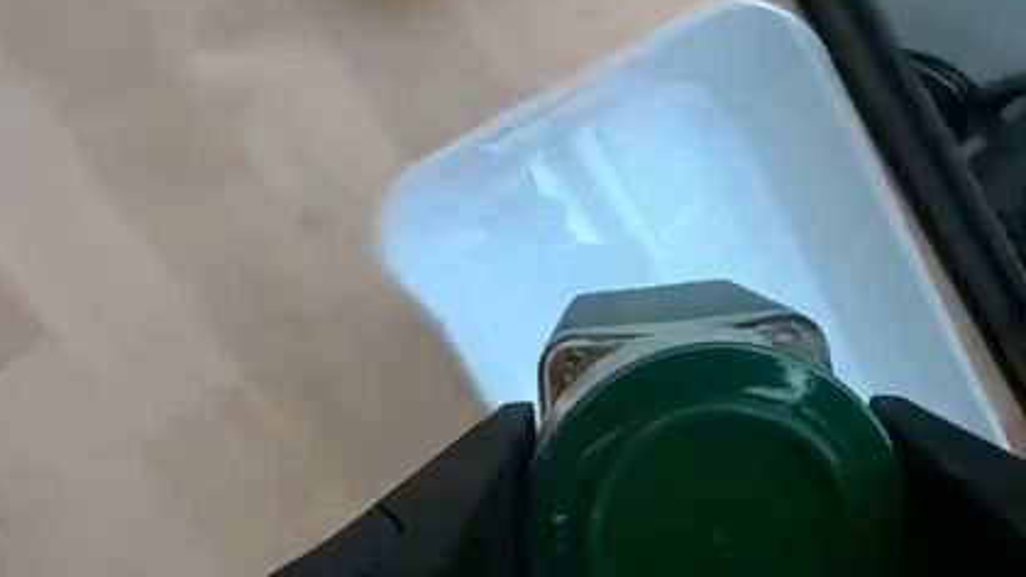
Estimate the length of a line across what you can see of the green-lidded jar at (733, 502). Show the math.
Real size ≈ 4.1 cm
Edge pixels: (528, 502), (902, 502)
Size in the image = 902 − 528 = 374 px
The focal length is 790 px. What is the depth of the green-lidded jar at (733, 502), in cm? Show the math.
Distance = focal length × real size ÷ size in the image = 790 × 4.1 ÷ 374 = 8.7 cm
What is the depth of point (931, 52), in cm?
117.4
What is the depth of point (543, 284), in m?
0.299
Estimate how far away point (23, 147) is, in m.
0.271
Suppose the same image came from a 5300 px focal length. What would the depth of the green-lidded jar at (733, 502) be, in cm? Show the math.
Distance = focal length × real size ÷ size in the image = 5300 × 4.1 ÷ 374 = 58.1 cm
